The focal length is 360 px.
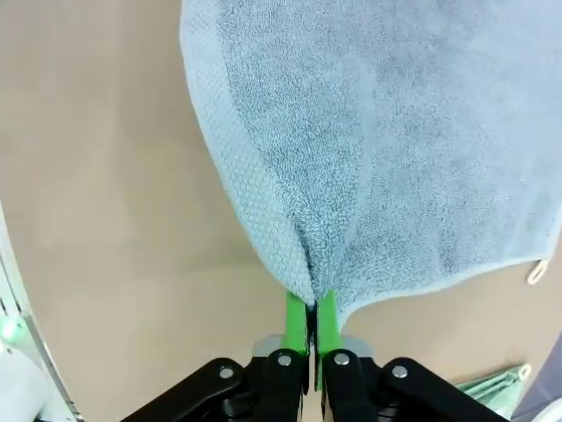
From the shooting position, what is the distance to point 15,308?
396mm

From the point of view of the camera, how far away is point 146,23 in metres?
0.188

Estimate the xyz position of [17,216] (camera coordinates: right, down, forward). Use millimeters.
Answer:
(-196, 2, 221)

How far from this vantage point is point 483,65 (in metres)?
0.210

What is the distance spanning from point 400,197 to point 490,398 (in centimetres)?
32.3

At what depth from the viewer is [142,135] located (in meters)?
0.215

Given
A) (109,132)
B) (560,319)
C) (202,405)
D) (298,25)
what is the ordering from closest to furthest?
1. (202,405)
2. (298,25)
3. (109,132)
4. (560,319)

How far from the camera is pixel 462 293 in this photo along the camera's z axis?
30.0 centimetres

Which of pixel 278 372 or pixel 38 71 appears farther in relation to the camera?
pixel 38 71

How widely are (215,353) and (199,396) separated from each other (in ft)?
0.706

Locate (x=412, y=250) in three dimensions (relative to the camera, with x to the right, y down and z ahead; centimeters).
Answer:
(9.1, 2.7, 24.0)

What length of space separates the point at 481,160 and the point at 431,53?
85mm

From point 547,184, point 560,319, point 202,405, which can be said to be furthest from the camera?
point 560,319

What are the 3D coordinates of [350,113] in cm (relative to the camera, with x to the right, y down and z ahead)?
(4.0, -5.7, 20.5)

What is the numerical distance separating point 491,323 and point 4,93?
474mm

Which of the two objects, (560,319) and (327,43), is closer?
(327,43)

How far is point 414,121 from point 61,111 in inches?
8.92

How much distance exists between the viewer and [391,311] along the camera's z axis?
295mm

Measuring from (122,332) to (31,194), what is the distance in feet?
0.433

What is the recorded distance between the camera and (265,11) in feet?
0.575

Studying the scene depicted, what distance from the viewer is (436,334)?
1.037 feet

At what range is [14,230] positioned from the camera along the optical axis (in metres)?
0.224

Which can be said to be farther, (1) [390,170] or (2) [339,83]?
(1) [390,170]
